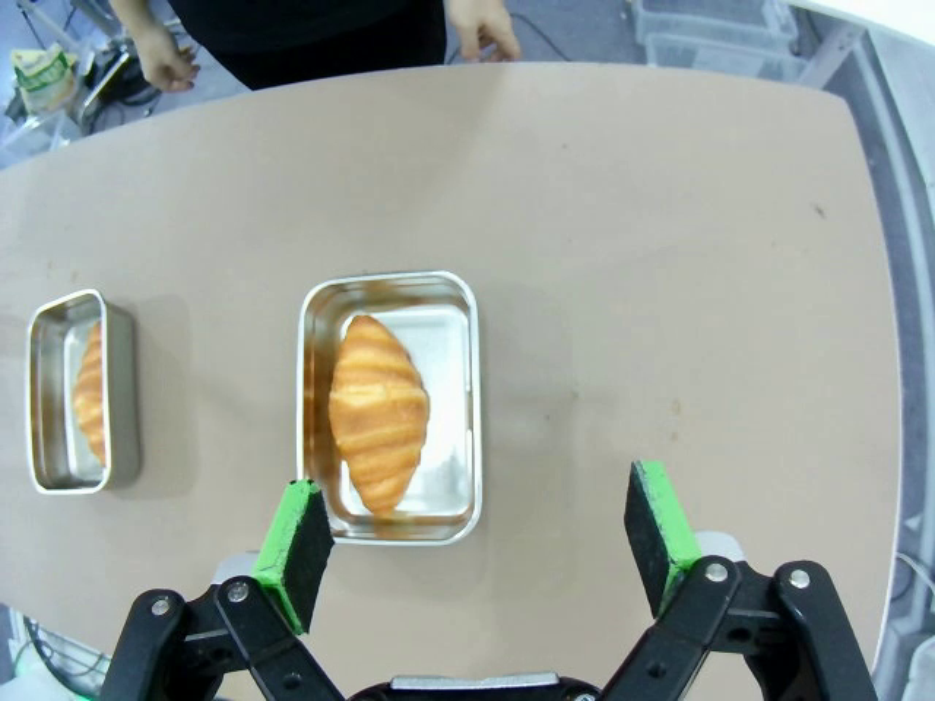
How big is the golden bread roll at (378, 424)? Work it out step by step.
True size ≈ 13.9 cm
Endpoints: (378, 322), (378, 513)
Apparent size = 513 - 322 = 191 px
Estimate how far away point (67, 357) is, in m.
0.45
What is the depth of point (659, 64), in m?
1.27
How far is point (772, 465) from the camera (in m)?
0.36
